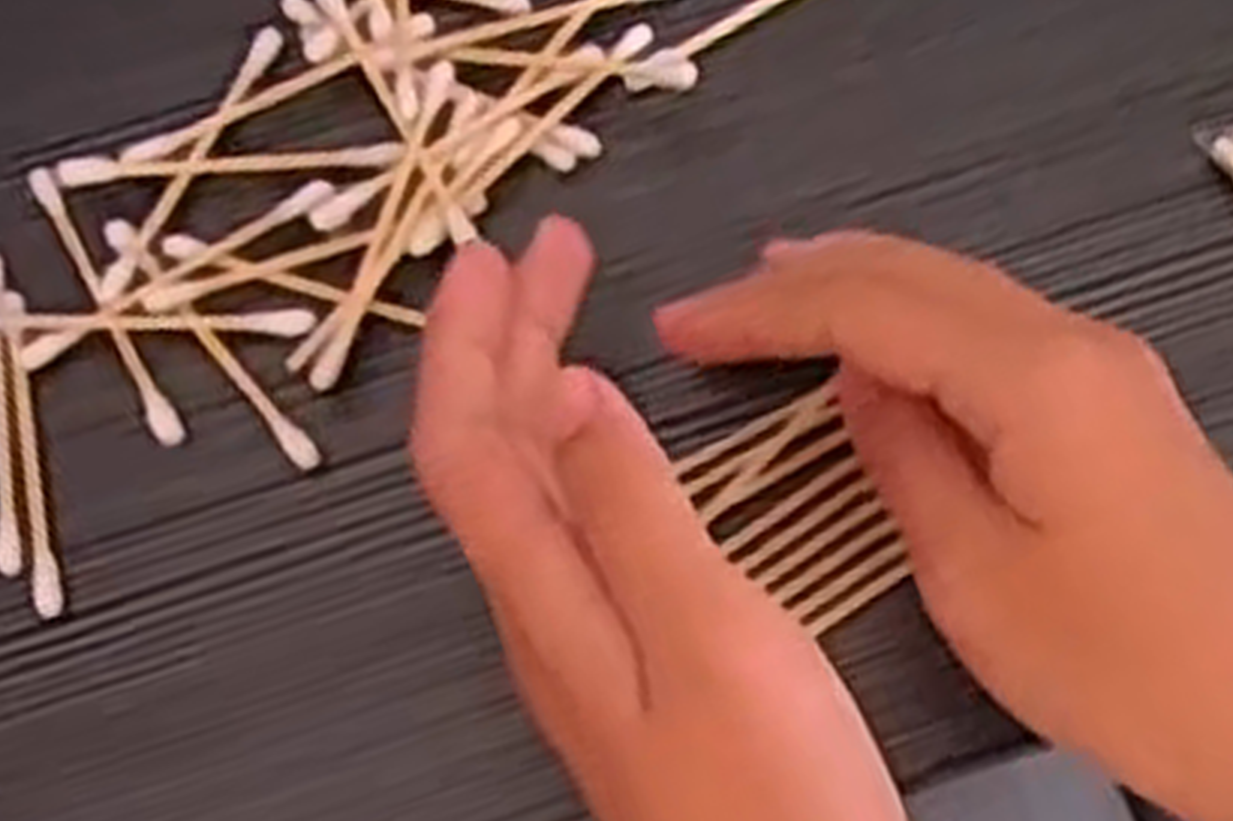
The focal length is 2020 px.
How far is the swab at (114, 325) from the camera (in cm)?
40.9
